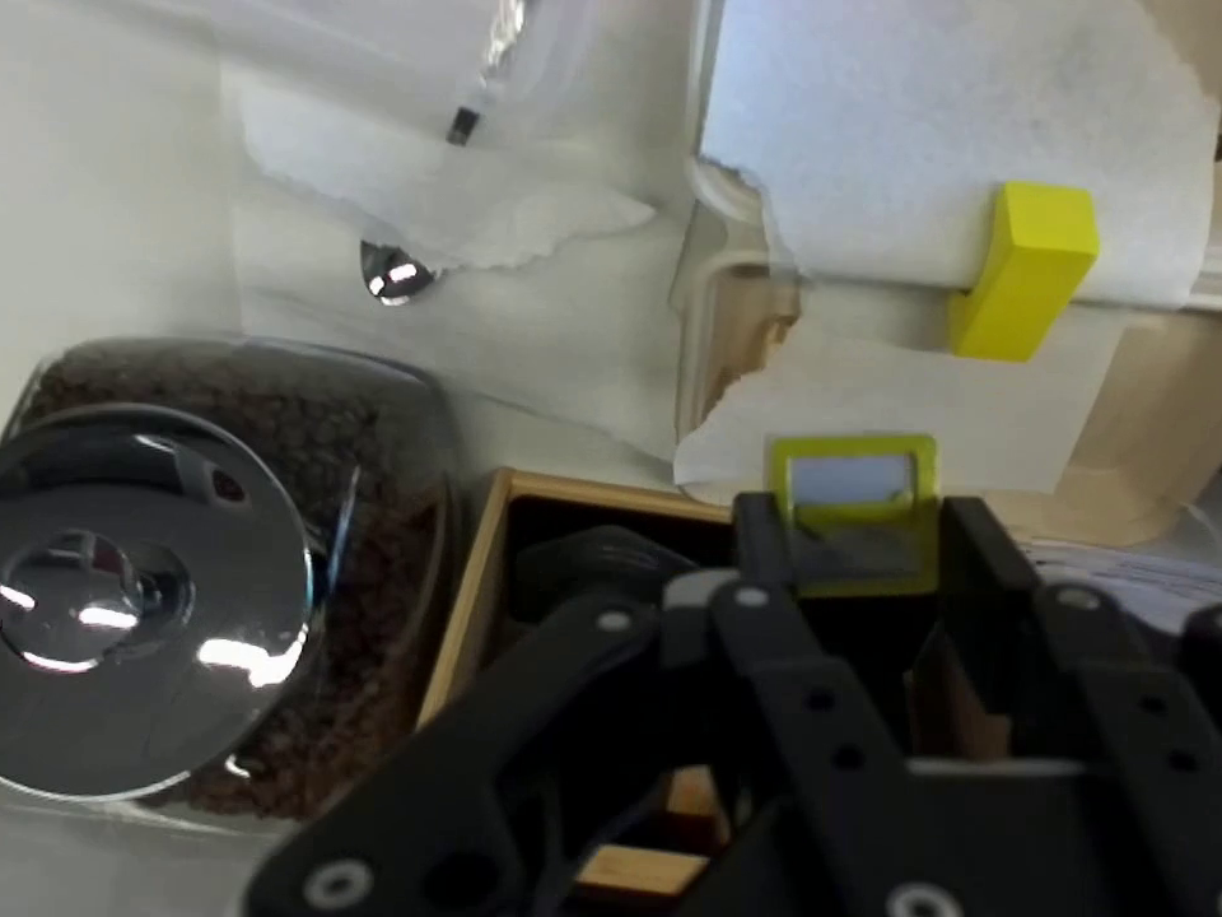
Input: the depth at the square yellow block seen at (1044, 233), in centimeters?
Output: I'd say 30.0 centimeters.
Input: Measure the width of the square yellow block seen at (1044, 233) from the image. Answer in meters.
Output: Maybe 0.032 meters.
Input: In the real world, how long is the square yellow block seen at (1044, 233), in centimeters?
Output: Estimated 6.4 centimeters.
